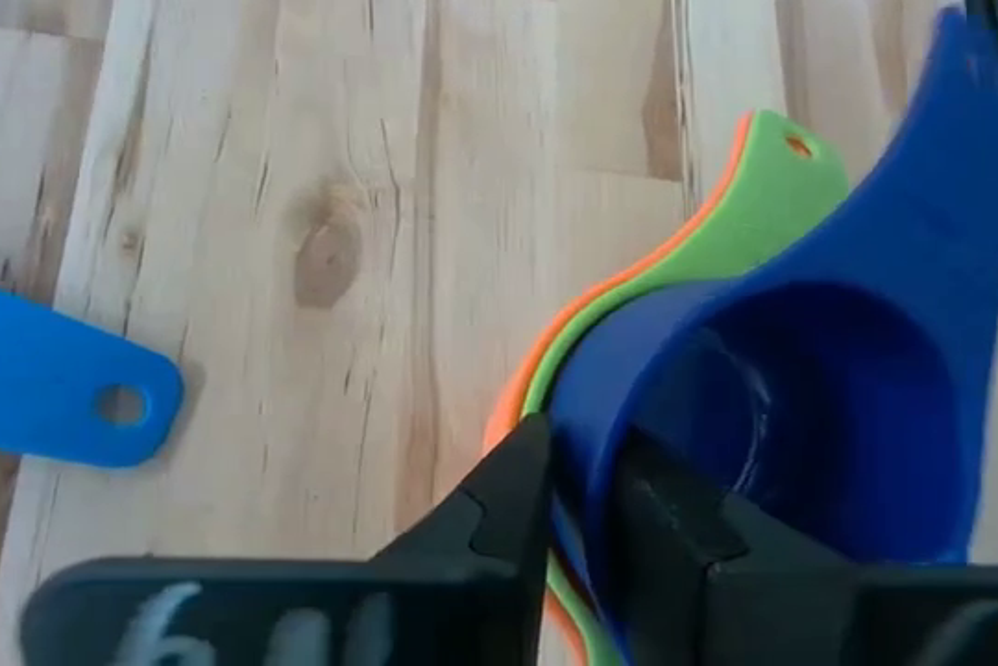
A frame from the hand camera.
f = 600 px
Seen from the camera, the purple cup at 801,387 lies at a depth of 0.13 m.
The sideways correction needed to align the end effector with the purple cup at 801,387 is 0.05 m right.
